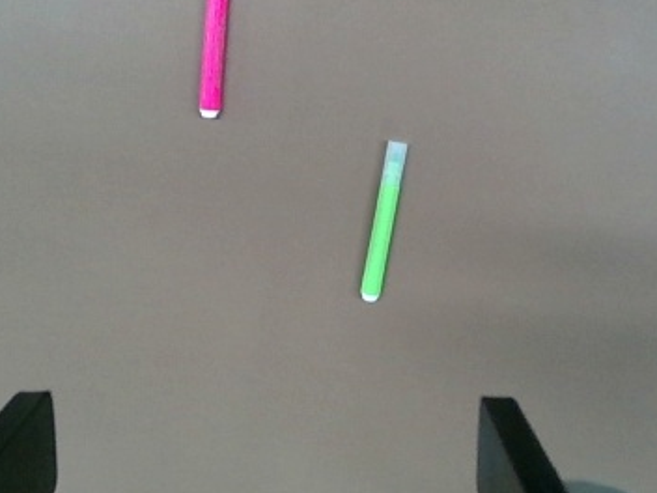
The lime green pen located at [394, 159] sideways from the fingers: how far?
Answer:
right 2.9 in
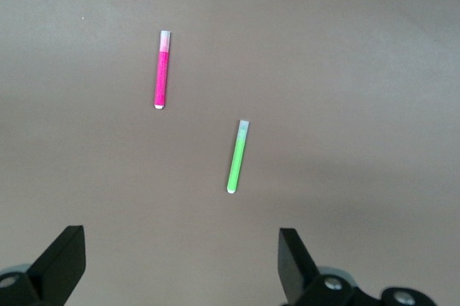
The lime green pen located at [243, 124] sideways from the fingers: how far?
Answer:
right 3.1 in
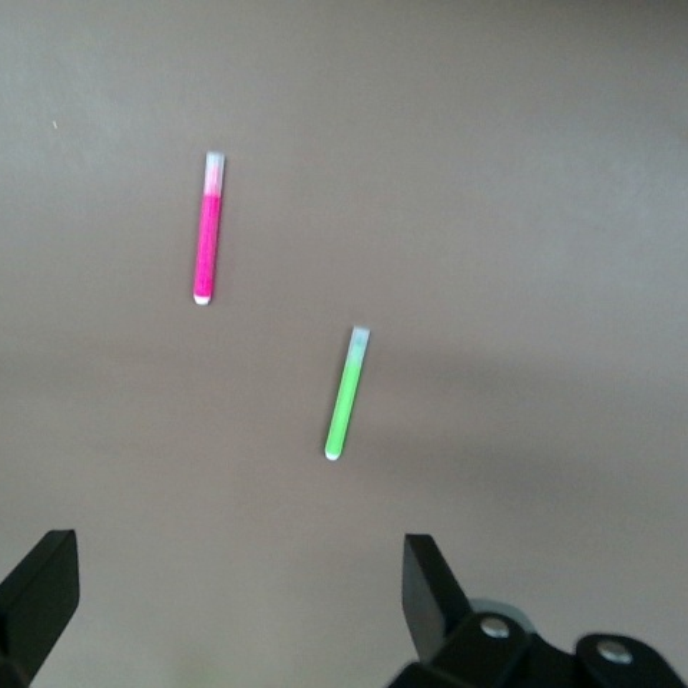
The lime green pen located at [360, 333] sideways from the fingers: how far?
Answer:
right 3.4 in
